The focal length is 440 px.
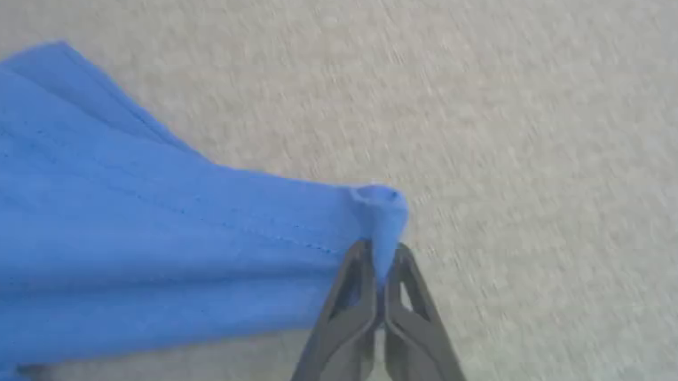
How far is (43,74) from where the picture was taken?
5.74 inches

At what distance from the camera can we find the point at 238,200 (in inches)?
5.00

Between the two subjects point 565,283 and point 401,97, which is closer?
point 565,283

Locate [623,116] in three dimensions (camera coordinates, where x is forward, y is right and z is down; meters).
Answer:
(0.135, 0.091, -0.024)

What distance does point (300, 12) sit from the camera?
159 millimetres

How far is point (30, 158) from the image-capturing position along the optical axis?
13.6 centimetres

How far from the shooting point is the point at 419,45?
0.492ft

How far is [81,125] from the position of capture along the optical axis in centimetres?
13.8

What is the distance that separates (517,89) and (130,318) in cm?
13.6

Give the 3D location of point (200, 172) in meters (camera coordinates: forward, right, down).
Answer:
(0.131, -0.041, -0.005)

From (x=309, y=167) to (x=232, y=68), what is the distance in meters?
0.04

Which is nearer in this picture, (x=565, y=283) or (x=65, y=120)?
(x=565, y=283)

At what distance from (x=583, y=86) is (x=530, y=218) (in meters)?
0.05

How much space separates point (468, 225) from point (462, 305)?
23 mm

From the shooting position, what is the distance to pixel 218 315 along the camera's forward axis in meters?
0.12

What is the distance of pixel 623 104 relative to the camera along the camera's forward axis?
13.7cm

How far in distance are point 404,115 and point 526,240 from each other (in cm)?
5.3

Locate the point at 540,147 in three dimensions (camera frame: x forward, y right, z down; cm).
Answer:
(13.2, 6.2, -1.3)

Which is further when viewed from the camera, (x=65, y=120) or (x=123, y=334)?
(x=65, y=120)

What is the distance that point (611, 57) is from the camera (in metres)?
0.14

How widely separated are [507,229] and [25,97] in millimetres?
153
